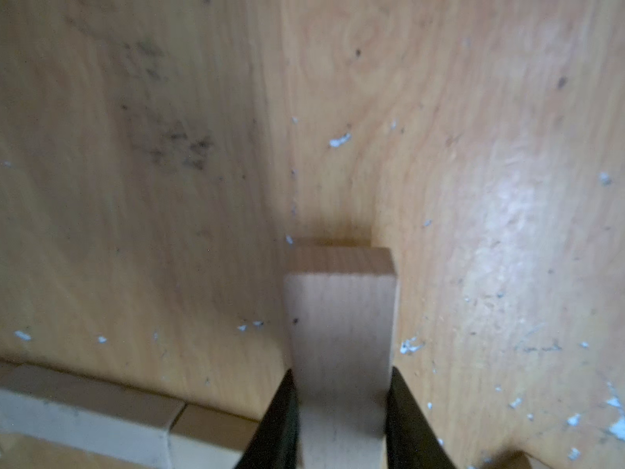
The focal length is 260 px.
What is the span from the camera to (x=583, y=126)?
0.061m

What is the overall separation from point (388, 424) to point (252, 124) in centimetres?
9.8

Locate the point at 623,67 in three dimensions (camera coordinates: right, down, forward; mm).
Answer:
(75, -37, 56)

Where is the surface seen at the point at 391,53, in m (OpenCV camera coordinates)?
(0.021, -0.044, 0.066)

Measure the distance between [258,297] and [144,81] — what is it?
2.93 inches

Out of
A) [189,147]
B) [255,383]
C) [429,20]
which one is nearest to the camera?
[429,20]

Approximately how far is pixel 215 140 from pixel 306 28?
0.132 ft

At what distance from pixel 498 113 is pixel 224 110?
0.253ft

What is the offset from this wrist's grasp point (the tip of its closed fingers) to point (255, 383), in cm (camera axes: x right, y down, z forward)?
(-3.4, 1.2, 2.5)

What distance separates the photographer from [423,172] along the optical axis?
0.242 feet

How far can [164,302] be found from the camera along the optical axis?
11.4 centimetres

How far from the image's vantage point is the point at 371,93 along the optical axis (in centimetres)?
7.0

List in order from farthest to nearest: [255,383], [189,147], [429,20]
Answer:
[255,383], [189,147], [429,20]

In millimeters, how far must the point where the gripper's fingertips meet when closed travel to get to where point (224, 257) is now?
59

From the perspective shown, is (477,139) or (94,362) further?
(94,362)

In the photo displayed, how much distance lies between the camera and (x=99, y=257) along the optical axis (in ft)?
0.371

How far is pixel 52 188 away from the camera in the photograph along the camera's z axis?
10.6 centimetres

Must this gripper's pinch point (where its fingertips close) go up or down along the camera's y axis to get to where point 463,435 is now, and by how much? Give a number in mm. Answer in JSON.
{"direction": "down", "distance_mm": 29}

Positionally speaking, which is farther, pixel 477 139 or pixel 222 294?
pixel 222 294

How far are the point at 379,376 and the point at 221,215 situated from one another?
0.070 m

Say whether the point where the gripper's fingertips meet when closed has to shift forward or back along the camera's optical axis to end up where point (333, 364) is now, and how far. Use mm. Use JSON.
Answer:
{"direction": "back", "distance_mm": 20}

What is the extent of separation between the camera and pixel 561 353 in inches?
3.29

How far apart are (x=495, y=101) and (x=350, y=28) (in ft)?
0.136

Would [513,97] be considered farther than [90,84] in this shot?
No

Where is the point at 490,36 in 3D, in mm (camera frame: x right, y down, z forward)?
(44, -45, 60)

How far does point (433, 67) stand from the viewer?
2.55 inches

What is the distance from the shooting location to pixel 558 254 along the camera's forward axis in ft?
0.240
